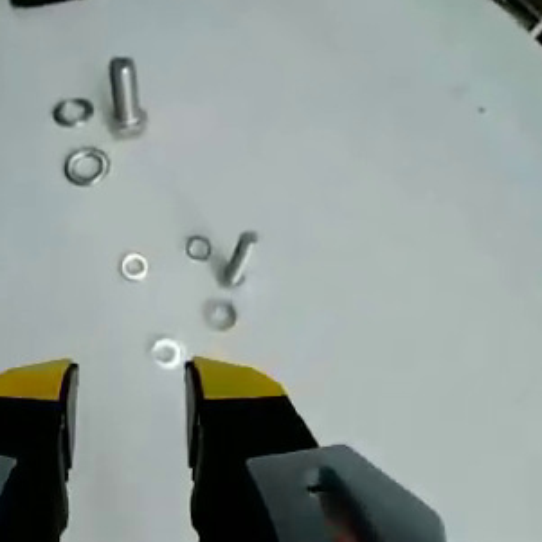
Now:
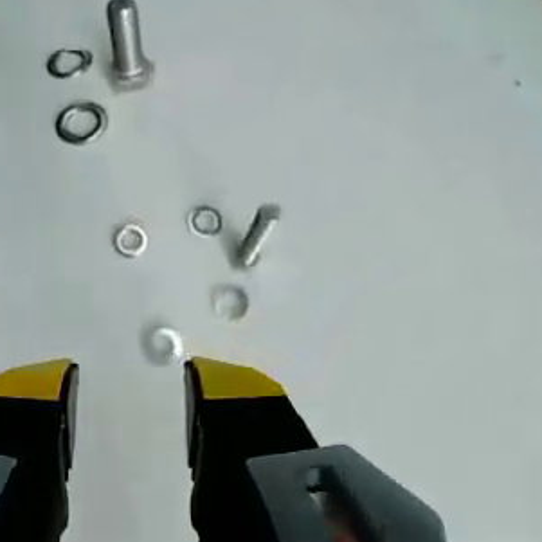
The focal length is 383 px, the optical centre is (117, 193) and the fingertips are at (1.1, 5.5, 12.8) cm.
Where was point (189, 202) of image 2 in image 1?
[183, 233]
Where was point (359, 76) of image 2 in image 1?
[333, 117]
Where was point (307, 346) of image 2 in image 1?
[289, 351]
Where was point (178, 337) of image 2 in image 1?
[177, 346]
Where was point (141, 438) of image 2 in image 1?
[145, 434]
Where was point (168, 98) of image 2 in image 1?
[162, 143]
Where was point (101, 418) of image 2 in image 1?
[103, 420]
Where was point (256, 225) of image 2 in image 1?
[239, 250]
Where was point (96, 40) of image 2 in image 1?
[97, 92]
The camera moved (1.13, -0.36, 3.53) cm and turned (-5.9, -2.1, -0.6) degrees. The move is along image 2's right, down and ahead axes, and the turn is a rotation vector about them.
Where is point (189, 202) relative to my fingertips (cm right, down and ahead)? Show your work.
Same point in image 1: (183, 233)
Lens distortion: small
Corrected for the turn = (183, 233) rotated by (5.9, 2.1, 0.6) degrees = (197, 194)
Parallax in x = 197 − 189 = 8 px, too small to triangulate
Estimated depth ≈ 21.7 cm
Right of the camera = (x − centre x) × depth ÷ focal length = (189 − 117) × 21.7 ÷ 383 = 4.1 cm
Down from the camera = (y − centre y) × depth ÷ focal length = (202 − 193) × 21.7 ÷ 383 = 0.5 cm
From the fingertips = (right, down, depth) − fingertips = (4.1, 0.5, 21.7) − (1.1, 5.5, 12.8) = (3.0, -5.0, 8.9) cm
Would the fingertips close on that exact spot? no
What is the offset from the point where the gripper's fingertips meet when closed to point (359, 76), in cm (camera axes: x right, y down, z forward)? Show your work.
Same point in image 1: (333, 117)
Lens distortion: too large to triangulate
Estimated depth ≈ 25.1 cm
Right of the camera ≈ 19.3 cm
Down from the camera ≈ -9.3 cm
From the fingertips = (right, down, depth) − fingertips = (19.3, -9.3, 25.1) − (1.1, 5.5, 12.8) = (18.2, -14.8, 12.3) cm
Would the fingertips close on that exact spot? no
